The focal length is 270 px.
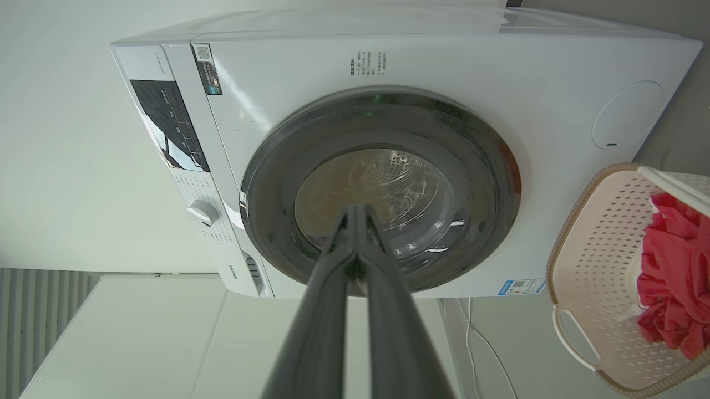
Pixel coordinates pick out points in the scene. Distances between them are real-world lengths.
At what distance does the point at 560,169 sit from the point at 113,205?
1.88 meters

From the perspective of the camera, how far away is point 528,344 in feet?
2.74

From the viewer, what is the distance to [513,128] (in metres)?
0.42

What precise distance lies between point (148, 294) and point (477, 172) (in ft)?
6.76

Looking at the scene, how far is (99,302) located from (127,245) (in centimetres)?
43.4

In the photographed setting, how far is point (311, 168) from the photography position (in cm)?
44.7

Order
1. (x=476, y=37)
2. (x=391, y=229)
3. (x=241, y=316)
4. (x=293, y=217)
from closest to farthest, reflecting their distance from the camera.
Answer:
(x=476, y=37) < (x=293, y=217) < (x=391, y=229) < (x=241, y=316)

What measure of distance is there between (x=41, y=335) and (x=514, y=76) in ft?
8.97

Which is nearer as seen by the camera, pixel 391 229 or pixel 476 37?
pixel 476 37

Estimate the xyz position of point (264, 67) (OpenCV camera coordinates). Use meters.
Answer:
(-0.114, -0.173, 0.364)

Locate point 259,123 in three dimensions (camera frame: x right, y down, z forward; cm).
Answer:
(-13.6, -11.2, 41.4)

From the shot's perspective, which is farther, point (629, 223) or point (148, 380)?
point (148, 380)

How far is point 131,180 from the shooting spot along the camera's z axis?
132.2 cm

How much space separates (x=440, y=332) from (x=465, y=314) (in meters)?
0.15

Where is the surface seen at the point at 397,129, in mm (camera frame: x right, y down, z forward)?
(66, -96, 385)

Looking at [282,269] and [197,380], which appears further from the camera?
[197,380]

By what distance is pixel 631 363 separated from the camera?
15.57 inches

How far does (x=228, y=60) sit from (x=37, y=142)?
4.934 feet

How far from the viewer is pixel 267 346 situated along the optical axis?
1.37 m

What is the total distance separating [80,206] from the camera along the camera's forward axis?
1443mm

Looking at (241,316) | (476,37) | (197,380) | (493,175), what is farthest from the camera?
(241,316)

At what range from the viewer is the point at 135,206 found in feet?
4.73

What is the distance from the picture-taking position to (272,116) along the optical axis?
16.01 inches
